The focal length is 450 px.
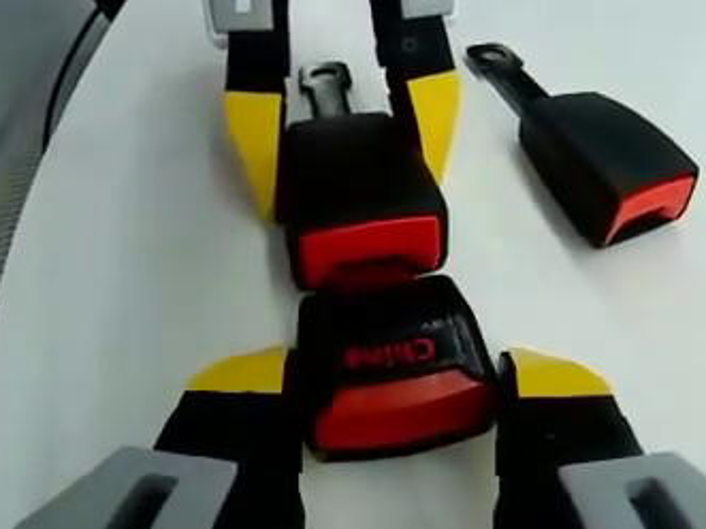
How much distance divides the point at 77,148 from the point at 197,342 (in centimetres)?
16.1

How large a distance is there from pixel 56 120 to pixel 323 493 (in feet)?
0.956

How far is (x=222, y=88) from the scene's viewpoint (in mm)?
255

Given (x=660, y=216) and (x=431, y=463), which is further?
(x=660, y=216)

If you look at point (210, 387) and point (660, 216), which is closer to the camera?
point (210, 387)

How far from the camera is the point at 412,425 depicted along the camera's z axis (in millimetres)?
108

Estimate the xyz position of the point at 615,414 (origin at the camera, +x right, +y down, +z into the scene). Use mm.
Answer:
(51, 34, 78)

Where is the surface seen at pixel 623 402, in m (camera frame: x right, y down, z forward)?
(0.086, 0.051, 0.125)

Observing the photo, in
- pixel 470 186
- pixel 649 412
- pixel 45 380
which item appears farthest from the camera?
pixel 470 186

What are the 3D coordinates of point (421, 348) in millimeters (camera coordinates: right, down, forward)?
(17, 22, 112)

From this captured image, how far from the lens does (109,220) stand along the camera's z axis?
190mm

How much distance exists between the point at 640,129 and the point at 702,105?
0.131 meters

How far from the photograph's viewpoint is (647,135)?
15.3 centimetres

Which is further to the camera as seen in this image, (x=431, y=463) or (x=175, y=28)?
(x=175, y=28)

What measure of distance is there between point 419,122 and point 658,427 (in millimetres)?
141

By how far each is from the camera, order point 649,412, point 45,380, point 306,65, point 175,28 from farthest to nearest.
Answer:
1. point 175,28
2. point 306,65
3. point 45,380
4. point 649,412

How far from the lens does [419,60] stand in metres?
0.154

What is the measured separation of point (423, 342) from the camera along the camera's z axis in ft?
0.371

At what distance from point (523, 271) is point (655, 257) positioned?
6.0cm

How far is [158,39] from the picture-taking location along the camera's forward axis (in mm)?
313

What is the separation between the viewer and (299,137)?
6.71 inches

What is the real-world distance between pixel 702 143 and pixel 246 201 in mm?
248

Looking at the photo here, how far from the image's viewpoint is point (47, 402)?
136mm
